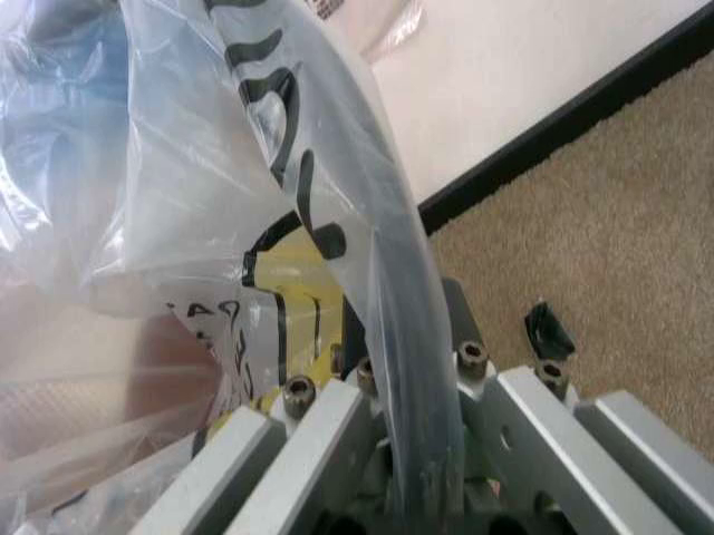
Say the depth of the bag at [223, 223]. Report lengths in mm.

138

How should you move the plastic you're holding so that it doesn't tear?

Slowly, without sharp tugs

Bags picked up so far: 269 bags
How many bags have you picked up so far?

269 bags

Between the surface at [260, 202] and the surface at [601, 100], how much farther out is the latter, in mm?

310

depth check: the surface at [681, 402] vs the surface at [615, 79], which is farther

surface at [615, 79]

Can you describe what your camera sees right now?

My metal jaws are at the bottom of the view, with part of a clear plastic bag bunched up between them. The bag has black and yellow printing and fills much of the left side. To the right are a white wall with a black strip along its base and a tan carpet with a small black scrap on it.

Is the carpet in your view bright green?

No, it's tan.

